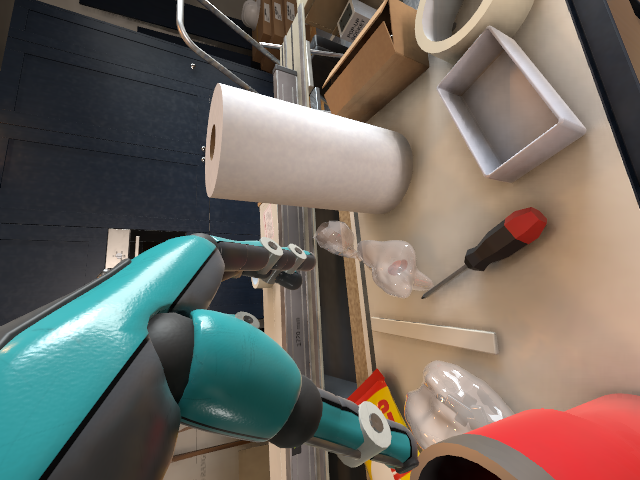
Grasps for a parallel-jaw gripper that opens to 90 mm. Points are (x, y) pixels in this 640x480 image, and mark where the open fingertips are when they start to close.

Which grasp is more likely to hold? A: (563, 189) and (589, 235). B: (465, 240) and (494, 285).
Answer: B

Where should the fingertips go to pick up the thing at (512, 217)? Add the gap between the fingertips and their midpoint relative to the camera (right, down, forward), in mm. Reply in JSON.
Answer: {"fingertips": [[465, 246], [488, 282]], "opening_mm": 46, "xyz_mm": [167, 26, 318]}

